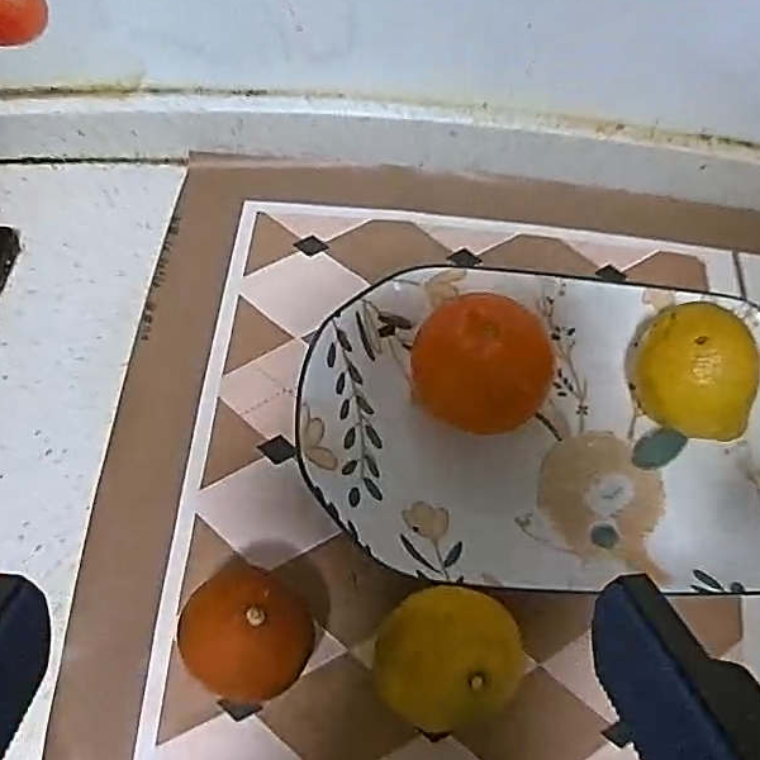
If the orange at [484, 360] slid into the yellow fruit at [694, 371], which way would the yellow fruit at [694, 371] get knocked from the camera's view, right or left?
Right
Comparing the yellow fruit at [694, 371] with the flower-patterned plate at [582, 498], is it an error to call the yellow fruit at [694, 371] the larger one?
Yes
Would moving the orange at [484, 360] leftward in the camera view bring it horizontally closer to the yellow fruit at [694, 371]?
No
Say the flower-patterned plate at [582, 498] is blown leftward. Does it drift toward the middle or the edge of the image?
The middle
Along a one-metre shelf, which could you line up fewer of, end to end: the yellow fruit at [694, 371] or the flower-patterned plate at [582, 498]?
The flower-patterned plate
